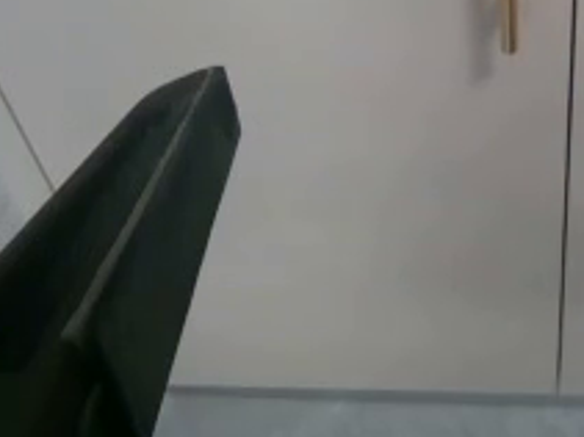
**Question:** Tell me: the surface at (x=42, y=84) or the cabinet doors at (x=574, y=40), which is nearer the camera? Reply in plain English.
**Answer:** In the depth comparison of the surface at (x=42, y=84) and the cabinet doors at (x=574, y=40), the closer one is the cabinet doors at (x=574, y=40).

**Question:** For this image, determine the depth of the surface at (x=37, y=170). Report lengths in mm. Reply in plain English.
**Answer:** The surface at (x=37, y=170) lies at roughly 724 mm from the camera.

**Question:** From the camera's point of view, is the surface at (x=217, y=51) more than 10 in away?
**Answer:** yes

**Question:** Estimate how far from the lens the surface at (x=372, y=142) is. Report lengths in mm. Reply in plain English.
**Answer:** The surface at (x=372, y=142) appears at a camera distance of 626 mm.

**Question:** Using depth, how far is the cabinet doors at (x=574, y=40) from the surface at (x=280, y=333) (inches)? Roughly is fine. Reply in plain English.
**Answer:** Between the cabinet doors at (x=574, y=40) and the surface at (x=280, y=333), the distance is 16 in.

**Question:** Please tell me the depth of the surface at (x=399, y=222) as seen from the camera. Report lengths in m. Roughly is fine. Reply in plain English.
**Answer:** Along the camera's viewing axis, the surface at (x=399, y=222) is 0.69 m out.

